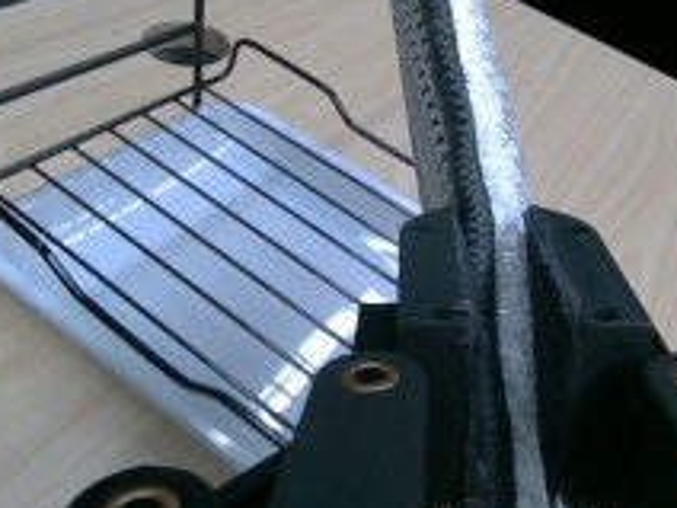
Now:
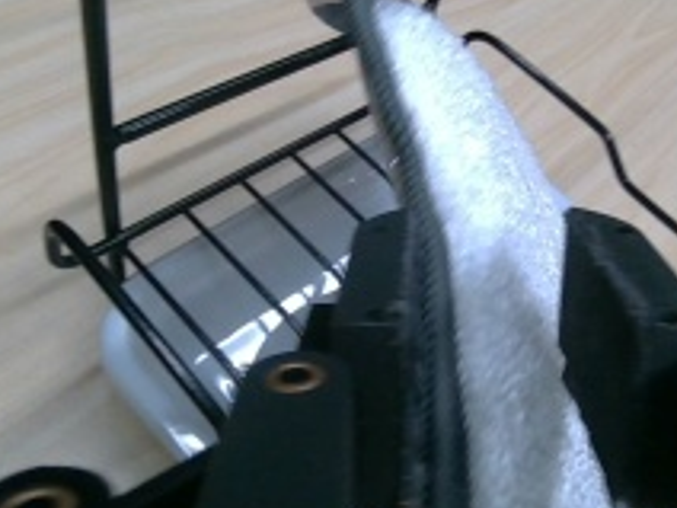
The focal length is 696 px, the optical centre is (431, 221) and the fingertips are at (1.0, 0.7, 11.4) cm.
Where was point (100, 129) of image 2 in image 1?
out of view
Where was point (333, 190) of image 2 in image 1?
[142, 148]
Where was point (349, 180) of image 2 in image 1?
[158, 147]
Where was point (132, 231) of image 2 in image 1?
out of view
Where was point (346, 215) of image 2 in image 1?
[159, 170]
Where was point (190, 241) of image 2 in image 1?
[40, 186]
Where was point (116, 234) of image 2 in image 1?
out of view
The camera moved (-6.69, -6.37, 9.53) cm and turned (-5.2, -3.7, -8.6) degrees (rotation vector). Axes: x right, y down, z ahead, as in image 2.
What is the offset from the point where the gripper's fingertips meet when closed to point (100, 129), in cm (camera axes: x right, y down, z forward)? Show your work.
In image 1: out of view, so can't triangulate
Depth by eye ≈ 13.8 cm
Right of the camera = (x - centre x) × depth / focal length = (100 - 431) × 13.8 / 696 = -6.6 cm
Down from the camera = (y - centre y) × depth / focal length = (129 - 221) × 13.8 / 696 = -1.8 cm
Offset = (right, down, depth) - fingertips = (-6.6, -1.8, 13.8) - (1.0, 0.7, 11.4) = (-7.6, -2.5, 2.4) cm
Would the fingertips close on that exact spot? no
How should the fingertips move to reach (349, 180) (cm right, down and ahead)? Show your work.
In image 1: (158, 147)
Lens distortion: small
With the camera's turn undone = (158, 147) rotated by (5.2, 3.7, 8.6) degrees = (223, 48)
Parallax in y = 48 - 180 = -132 px
Pixels from centre = 48 - 221 = -173 px
Depth = (focal length × move down - pixels from centre × move ahead) / parallax = (696 × (-6.37) - (-173) × 9.53) / (-132) = (-4433.52 - (-1648.69)) / (-132) = -2784.83 / (-132) = 21.1 cm
Right of the camera = (x - centre x) × depth / focal length = (349 - 431) × 21.1 / 696 = -2.5 cm
Down from the camera = (y - centre y) × depth / focal length = (180 - 221) × 21.1 / 696 = -1.2 cm
Offset = (right, down, depth) - fingertips = (-2.5, -1.2, 21.1) - (1.0, 0.7, 11.4) = (-3.5, -1.9, 9.7) cm
Would the fingertips close on that exact spot? no
